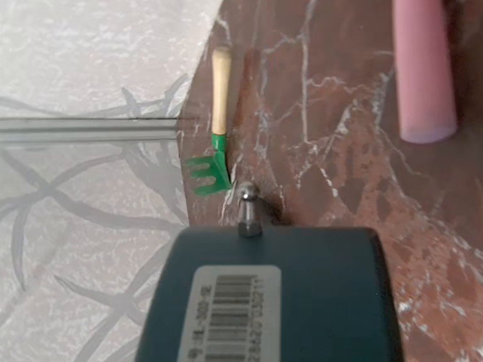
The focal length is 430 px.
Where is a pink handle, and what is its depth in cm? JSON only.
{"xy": [421, 46], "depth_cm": 20.3}
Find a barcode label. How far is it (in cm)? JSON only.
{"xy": [231, 329], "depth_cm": 8.5}
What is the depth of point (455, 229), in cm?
21.9
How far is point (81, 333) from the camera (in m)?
0.702
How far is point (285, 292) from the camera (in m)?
0.088
